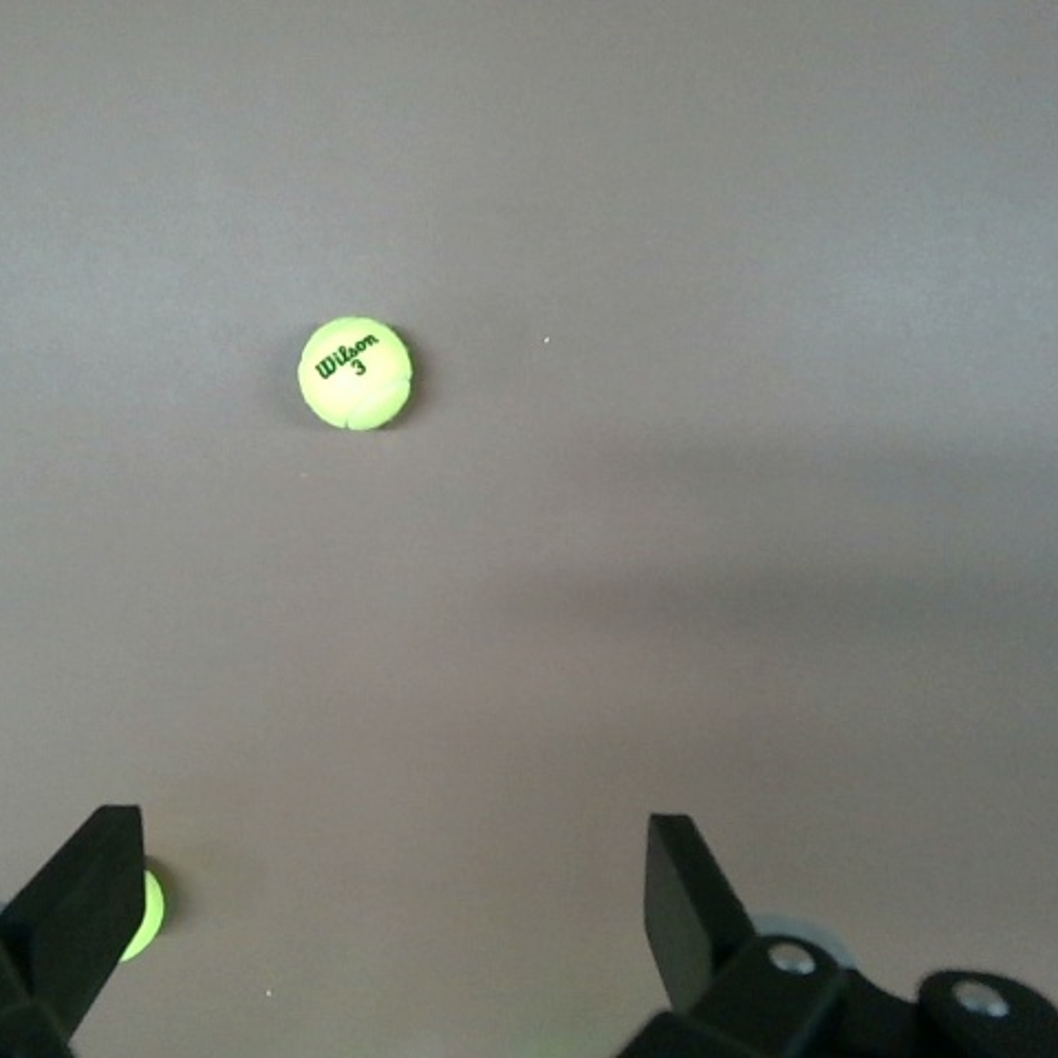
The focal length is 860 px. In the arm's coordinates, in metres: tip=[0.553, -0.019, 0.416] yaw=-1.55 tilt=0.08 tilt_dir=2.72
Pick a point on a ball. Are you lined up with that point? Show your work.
Ball: at (351, 375)
Where the gripper would land: (455, 532)
Offset right in the picture ≈ -0.056 m
Offset up in the picture ≈ 0.103 m
Picture right, in the arm's axes = (cos(yaw), sin(yaw)) = (cos(-1.55), sin(-1.55)) = (0.021, -1.000)
Picture up, in the arm's axes = (-sin(yaw), cos(yaw)) = (1.000, 0.021)
Move = offset right × picture right + offset up × picture up = -0.056 × (0.021, -1.000) + 0.103 × (1.000, 0.021) = (0.102, 0.058) m
Target = tip + move = (0.553, -0.019) + (0.102, 0.058) = (0.655, 0.039) m
Length of the move = √(0.102² + 0.058²) = 0.117 m
Lined up (within 0.02 m)? 0.117 ≥ 0.02, so no
